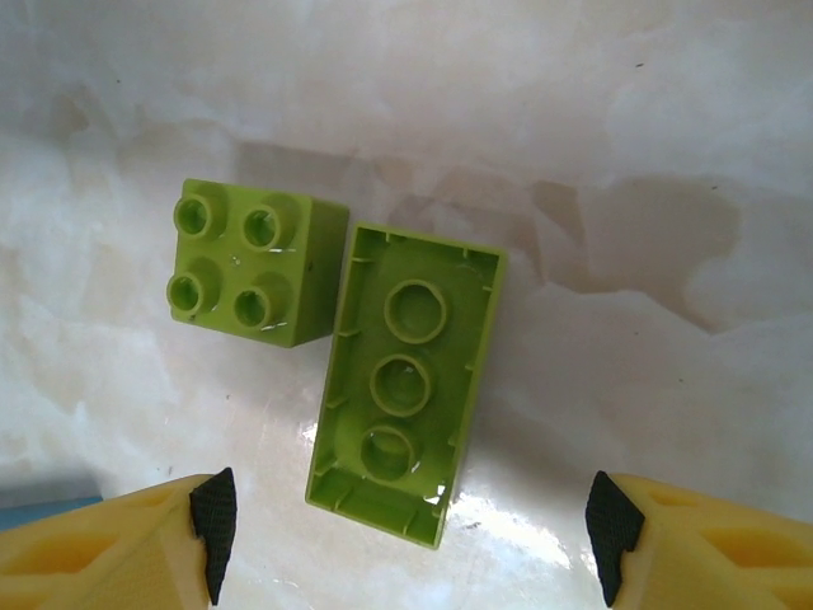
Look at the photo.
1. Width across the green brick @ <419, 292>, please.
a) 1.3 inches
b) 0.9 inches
a)
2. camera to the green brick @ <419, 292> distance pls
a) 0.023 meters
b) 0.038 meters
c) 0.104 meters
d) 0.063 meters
c)
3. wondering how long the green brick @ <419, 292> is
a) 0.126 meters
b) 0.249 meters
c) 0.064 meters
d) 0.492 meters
c)
